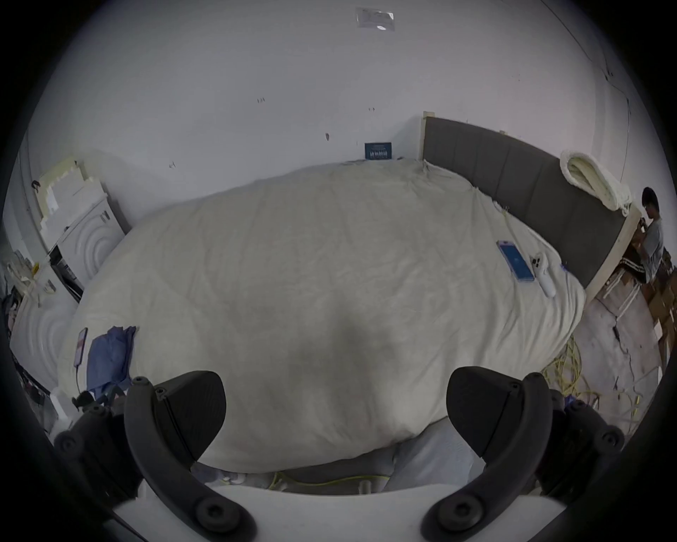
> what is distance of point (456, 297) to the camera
370 mm
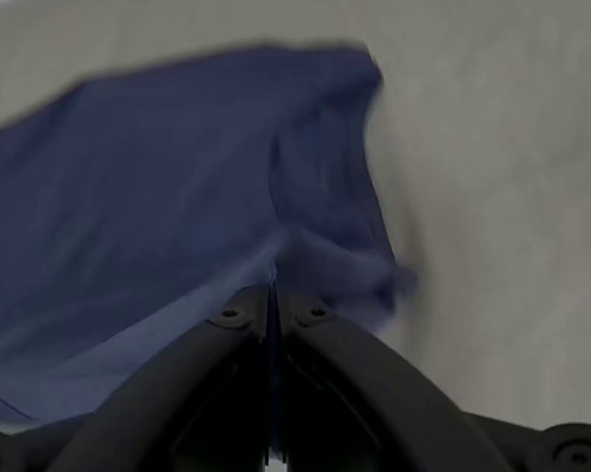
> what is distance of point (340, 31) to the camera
377 mm
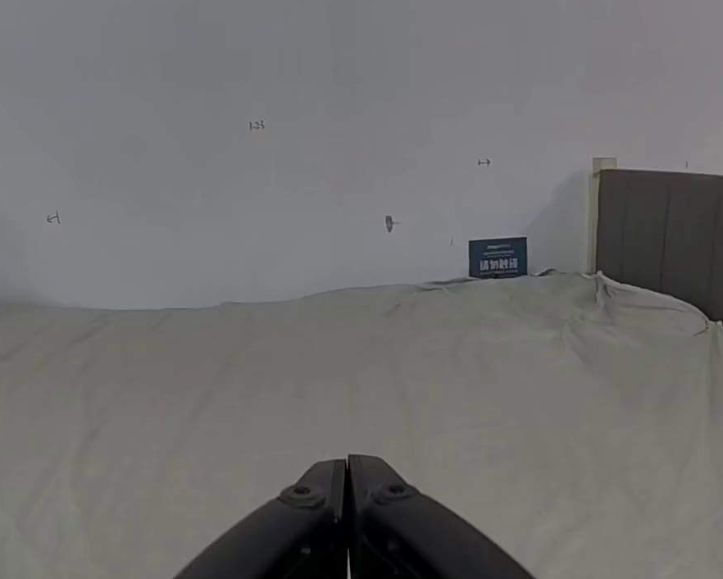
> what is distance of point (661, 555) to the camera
324 mm
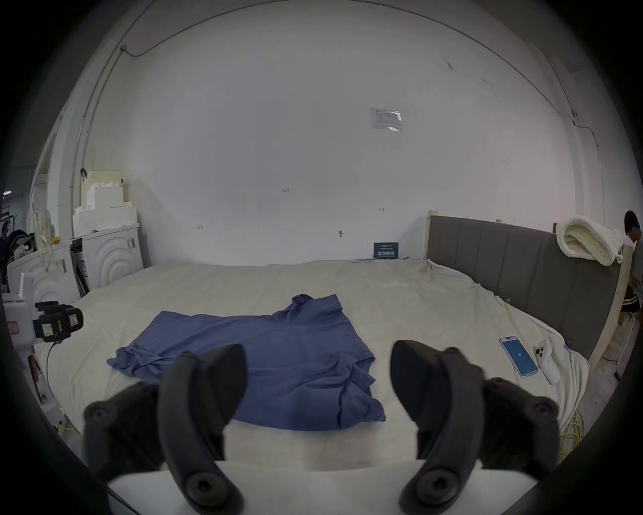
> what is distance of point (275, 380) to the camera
328 mm
